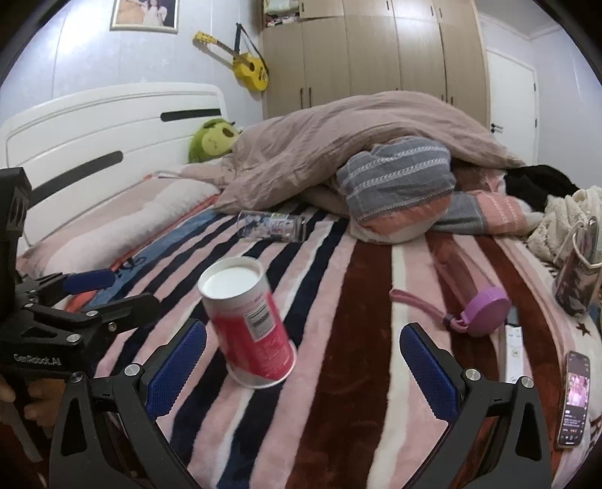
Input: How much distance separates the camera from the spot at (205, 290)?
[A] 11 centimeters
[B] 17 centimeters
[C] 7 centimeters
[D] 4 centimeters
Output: [B] 17 centimeters
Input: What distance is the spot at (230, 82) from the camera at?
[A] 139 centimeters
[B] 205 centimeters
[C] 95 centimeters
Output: [A] 139 centimeters
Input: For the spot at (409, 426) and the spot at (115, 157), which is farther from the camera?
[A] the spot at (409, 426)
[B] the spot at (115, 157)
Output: [B] the spot at (115, 157)
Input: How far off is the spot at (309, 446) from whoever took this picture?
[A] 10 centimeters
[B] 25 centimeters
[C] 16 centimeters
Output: [C] 16 centimeters
